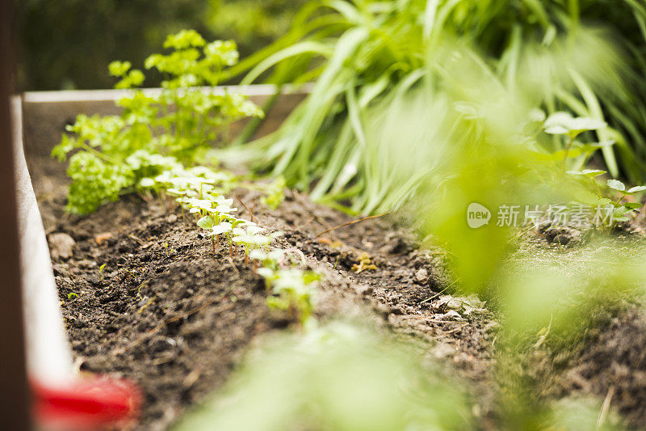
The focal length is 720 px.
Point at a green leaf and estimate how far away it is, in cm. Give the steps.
Location: (588, 172)
Endpoints: (568, 172), (606, 172)
Size in pixels = 606 - 568 = 38 px
True size ≈ 4.0 cm
Distance = focal length * true size / size in pixels = 720 * 4.0 / 38 = 75.8 cm
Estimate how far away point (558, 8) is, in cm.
103.5
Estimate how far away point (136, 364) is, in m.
0.610
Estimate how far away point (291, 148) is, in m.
1.044
